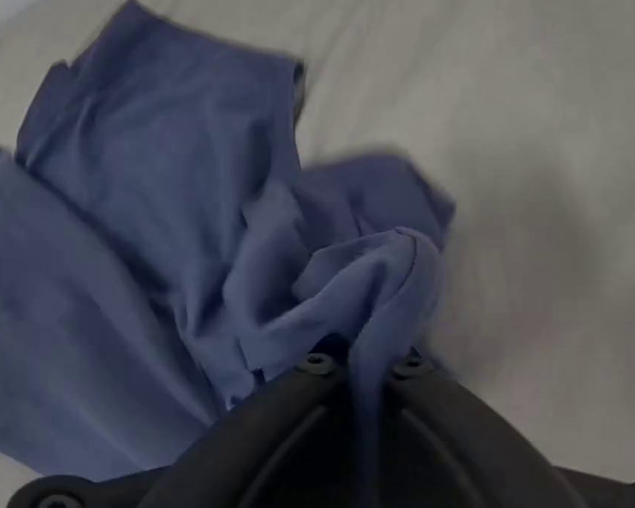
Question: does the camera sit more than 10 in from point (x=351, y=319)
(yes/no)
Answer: No.

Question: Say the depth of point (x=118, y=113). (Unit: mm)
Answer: 296 mm from the camera.

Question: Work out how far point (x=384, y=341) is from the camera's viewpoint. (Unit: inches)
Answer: About 4.2 in from the camera.

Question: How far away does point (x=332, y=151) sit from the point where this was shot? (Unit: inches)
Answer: It's roughly 8.6 in from the lens.

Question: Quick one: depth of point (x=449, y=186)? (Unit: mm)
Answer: Roughly 184 mm from the viewpoint.

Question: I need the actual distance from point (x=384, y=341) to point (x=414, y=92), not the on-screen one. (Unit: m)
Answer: It comes to 0.157 m.

